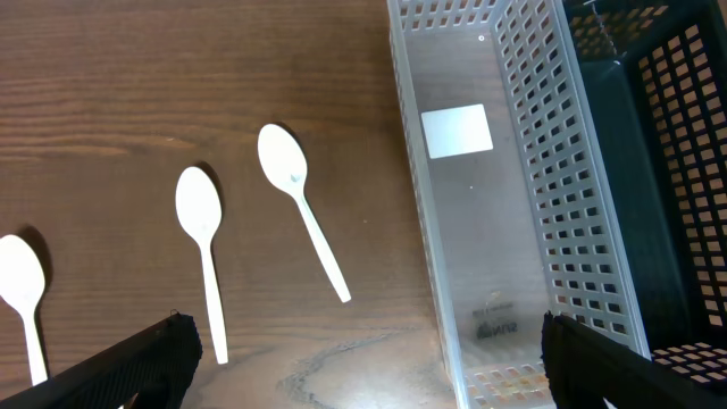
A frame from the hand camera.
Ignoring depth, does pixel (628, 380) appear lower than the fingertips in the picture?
yes

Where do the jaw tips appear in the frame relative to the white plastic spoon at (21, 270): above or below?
below

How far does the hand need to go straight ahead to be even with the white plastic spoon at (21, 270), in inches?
approximately 7.1 in

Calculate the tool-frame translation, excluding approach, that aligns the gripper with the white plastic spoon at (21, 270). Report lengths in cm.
left by 29.1 cm, then down by 11.3 cm

